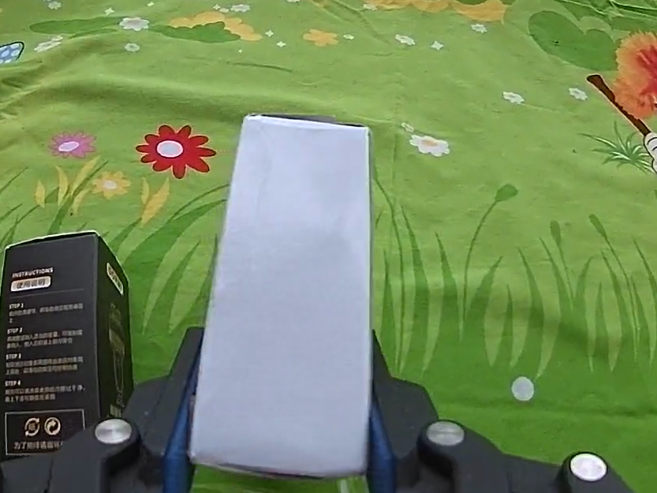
Question: Can you estimate how wide the taller white box actually is in centimeters? A rough figure will do.
Answer: 3

Question: What is the distance between the camera and the barcoded carton in centimeters? A rough figure will do.
Answer: 13

Question: What distance is there between the taller white box at (285, 355) and the barcoded carton at (61, 369) in centimeters? A rough figure will do.
Answer: 8

Question: the depth at the taller white box in centimeters? A rough figure will do.
Answer: 9

